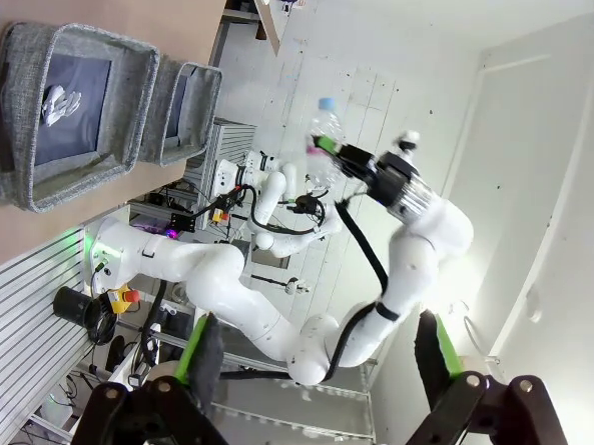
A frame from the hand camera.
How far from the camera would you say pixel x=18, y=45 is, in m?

It's about 0.268 metres away.

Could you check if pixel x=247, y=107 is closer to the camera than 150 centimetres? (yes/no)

No

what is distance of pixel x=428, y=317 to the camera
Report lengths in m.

Around 0.125 metres.

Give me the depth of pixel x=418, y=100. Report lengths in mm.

Roughly 3465 millimetres from the viewpoint.

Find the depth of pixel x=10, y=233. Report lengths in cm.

It's about 38.6 centimetres away.

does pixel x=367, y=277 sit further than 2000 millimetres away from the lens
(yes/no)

Yes

